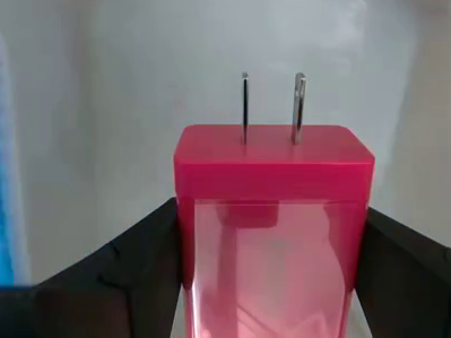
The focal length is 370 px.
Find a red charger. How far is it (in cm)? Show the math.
Pixel: (274, 189)
Edge pixels: (179, 208), (366, 208)
Apparent span = 366 - 179 = 187 px
Physical span ≈ 4.2 cm
Depth = focal length * physical span / apparent span = 370 * 4.2 / 187 = 8.3 cm
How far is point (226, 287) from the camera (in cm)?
8.9
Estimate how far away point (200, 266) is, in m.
0.087
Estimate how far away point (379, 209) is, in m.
0.160
